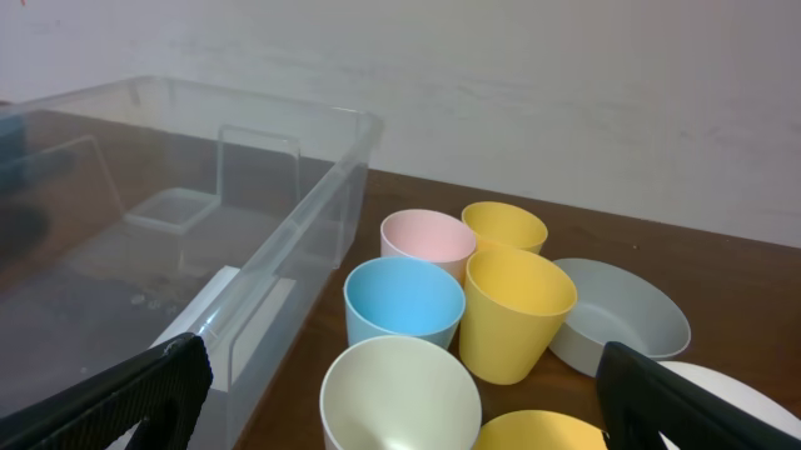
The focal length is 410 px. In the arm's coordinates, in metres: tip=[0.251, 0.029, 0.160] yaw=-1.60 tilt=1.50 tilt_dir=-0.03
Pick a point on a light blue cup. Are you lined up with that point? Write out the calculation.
Light blue cup: at (404, 295)
Spot straight below the gripper: below the image
Gap right in the image ≈ 0.012 m
Gap up in the image ≈ 0.168 m
Image right, in the arm's axes = (cos(yaw), sin(yaw)) = (cos(-1.60), sin(-1.60)) = (-0.029, -1.000)
Image up, in the arm's axes = (-sin(yaw), cos(yaw)) = (1.000, -0.029)
Move = gap right × image right + gap up × image up = 0.012 × (-0.029, -1.000) + 0.168 × (1.000, -0.029) = (0.168, -0.017) m
Goal = tip + move = (0.251, 0.029) + (0.168, -0.017) = (0.419, 0.012) m
Distance to move = √(0.168² + (-0.017)²) = 0.169 m
Lined up (within 0.02 m)? 0.169 ≥ 0.02, so no
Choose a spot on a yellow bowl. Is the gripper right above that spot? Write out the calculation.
Yellow bowl: at (527, 430)
Spot straight below the gripper: below the image
Gap right in the image ≈ 0.084 m
Gap up in the image ≈ 0.080 m
Image right, in the arm's axes = (cos(yaw), sin(yaw)) = (cos(-1.60), sin(-1.60)) = (-0.029, -1.000)
Image up, in the arm's axes = (-sin(yaw), cos(yaw)) = (1.000, -0.029)
Move = gap right × image right + gap up × image up = 0.084 × (-0.029, -1.000) + 0.080 × (1.000, -0.029) = (0.078, -0.086) m
Goal = tip + move = (0.251, 0.029) + (0.078, -0.086) = (0.329, -0.057) m
Distance to move = √(0.078² + (-0.086)²) = 0.116 m
Lined up (within 0.02 m)? 0.116 ≥ 0.02, so no
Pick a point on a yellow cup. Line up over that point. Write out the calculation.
Yellow cup: at (518, 288)
Spot straight below the gripper: below the image
Gap right in the image ≈ 0.103 m
Gap up in the image ≈ 0.193 m
Image right, in the arm's axes = (cos(yaw), sin(yaw)) = (cos(-1.60), sin(-1.60)) = (-0.029, -1.000)
Image up, in the arm's axes = (-sin(yaw), cos(yaw)) = (1.000, -0.029)
Move = gap right × image right + gap up × image up = 0.103 × (-0.029, -1.000) + 0.193 × (1.000, -0.029) = (0.190, -0.109) m
Goal = tip + move = (0.251, 0.029) + (0.190, -0.109) = (0.441, -0.080) m
Distance to move = √(0.190² + (-0.109)²) = 0.219 m
Lined up before the move (within 0.02 m)? 0.219 ≥ 0.02, so no
